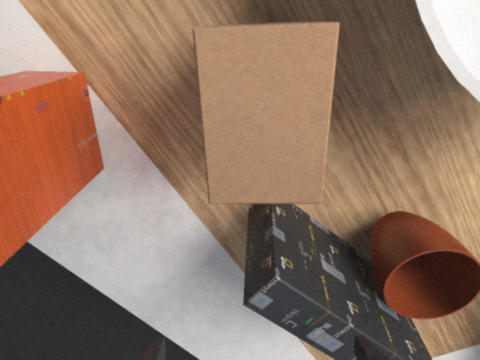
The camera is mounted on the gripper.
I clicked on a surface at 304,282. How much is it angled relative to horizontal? 90 deg
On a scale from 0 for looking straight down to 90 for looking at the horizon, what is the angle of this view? 27 deg
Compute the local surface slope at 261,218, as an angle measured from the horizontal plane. 90 deg
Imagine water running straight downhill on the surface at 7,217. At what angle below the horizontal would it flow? 90 deg
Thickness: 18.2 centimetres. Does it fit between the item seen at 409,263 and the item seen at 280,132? No
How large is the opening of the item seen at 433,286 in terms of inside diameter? 6.1 centimetres
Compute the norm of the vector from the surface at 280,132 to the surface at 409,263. 21.3 centimetres
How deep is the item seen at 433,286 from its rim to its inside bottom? 6.1 centimetres
